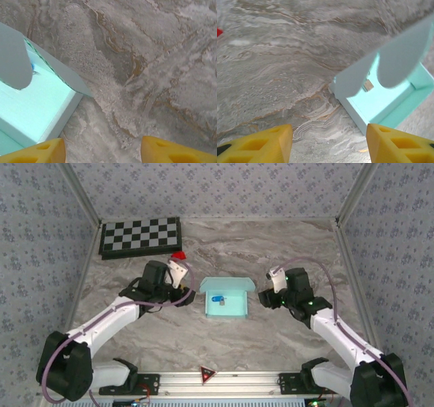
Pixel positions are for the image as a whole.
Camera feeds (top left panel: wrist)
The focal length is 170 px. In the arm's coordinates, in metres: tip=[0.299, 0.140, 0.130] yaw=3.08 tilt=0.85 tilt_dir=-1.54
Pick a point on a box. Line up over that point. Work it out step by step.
Box: at (17, 106)
Spot straight below the gripper: (113, 149)
Offset right in the picture ≈ -0.126 m
Offset up in the picture ≈ 0.056 m
Picture right, in the arm's axes = (cos(yaw), sin(yaw)) = (cos(3.08), sin(3.08)) = (-0.998, 0.062)
Picture up, in the arm's axes = (-sin(yaw), cos(yaw)) = (-0.062, -0.998)
Move = offset right × picture right + offset up × picture up = -0.126 × (-0.998, 0.062) + 0.056 × (-0.062, -0.998) = (0.122, -0.064) m
Target = tip + move = (0.299, 0.140) + (0.122, -0.064) = (0.421, 0.076) m
Length of the move = √(0.122² + (-0.064)²) = 0.138 m
Lined up to begin with (within 0.02 m)? 0.138 ≥ 0.02, so no
